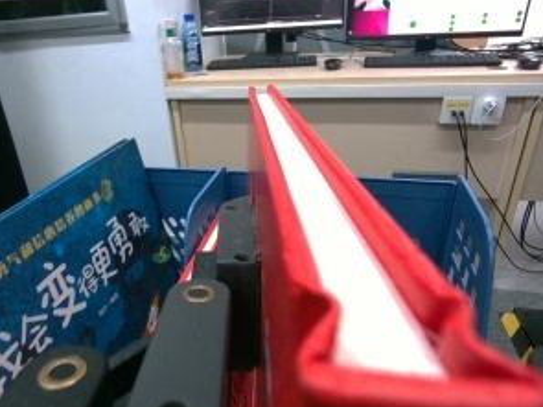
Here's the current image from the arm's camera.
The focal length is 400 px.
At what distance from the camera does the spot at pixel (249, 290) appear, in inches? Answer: 3.5
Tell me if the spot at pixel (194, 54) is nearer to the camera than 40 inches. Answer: No
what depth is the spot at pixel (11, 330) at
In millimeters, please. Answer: 194
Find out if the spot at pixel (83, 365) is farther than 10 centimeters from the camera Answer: No
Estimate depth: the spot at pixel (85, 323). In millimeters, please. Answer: 245
